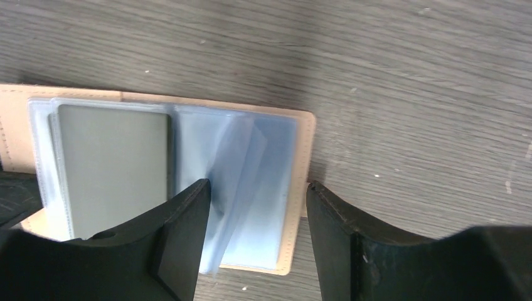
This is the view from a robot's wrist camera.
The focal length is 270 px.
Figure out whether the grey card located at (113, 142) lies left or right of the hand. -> In the photo, the grey card located at (113, 142) is found to the left of the gripper.
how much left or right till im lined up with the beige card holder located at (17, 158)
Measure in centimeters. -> The left-right offset of the beige card holder located at (17, 158) with respect to the end effector is 12.8 centimeters to the left.
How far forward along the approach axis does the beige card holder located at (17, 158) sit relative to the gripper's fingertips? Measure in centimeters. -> Projected onto the approach axis, the distance from the fingertips to the beige card holder located at (17, 158) comes to 0.9 centimeters.
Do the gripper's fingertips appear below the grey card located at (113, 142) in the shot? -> Yes.
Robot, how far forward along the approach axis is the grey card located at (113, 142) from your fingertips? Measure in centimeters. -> Projected onto the approach axis, the distance from the fingertips to the grey card located at (113, 142) comes to 1.1 centimeters.
